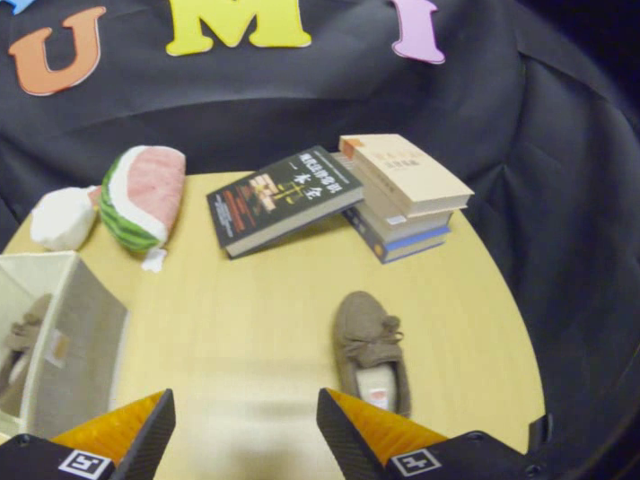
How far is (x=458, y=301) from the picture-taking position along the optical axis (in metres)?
0.46

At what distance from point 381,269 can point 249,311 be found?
0.784 ft

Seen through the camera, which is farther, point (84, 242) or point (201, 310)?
point (84, 242)

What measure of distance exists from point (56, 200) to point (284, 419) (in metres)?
0.62

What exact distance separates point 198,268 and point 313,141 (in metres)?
0.54

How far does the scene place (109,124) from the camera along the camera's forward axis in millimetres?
587

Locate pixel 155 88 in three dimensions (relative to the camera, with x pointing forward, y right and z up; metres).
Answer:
(0.563, -0.387, 0.476)

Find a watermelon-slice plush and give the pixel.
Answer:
(142, 196)

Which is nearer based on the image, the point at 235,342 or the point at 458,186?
the point at 235,342

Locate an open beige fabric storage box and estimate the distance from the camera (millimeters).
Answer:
(79, 336), 222 millimeters

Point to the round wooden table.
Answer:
(245, 318)

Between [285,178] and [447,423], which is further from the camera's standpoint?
[285,178]

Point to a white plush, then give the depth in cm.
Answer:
(63, 217), 39.3 cm

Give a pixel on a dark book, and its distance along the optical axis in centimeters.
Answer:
(284, 199), 49.3 centimeters

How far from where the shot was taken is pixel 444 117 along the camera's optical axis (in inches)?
30.45

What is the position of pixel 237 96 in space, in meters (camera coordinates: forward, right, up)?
(0.642, -0.186, 0.435)

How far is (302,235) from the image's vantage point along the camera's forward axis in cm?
54.9

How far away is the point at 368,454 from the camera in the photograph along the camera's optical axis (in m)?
0.07

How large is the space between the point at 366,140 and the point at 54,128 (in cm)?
87.6

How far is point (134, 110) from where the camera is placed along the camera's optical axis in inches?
23.12

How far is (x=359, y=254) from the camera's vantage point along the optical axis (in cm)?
52.2

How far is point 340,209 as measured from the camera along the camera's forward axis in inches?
19.61
